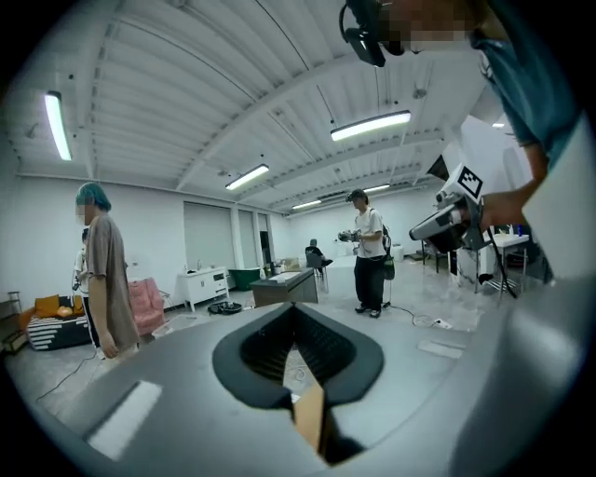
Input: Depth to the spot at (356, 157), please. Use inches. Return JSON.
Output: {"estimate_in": 103.6}
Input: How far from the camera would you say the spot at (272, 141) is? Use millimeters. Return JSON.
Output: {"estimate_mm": 2141}
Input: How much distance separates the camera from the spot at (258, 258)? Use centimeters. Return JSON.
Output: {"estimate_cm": 529.6}
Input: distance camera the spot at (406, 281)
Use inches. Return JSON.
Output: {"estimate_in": 101.1}
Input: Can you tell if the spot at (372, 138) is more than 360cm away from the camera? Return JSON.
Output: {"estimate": false}
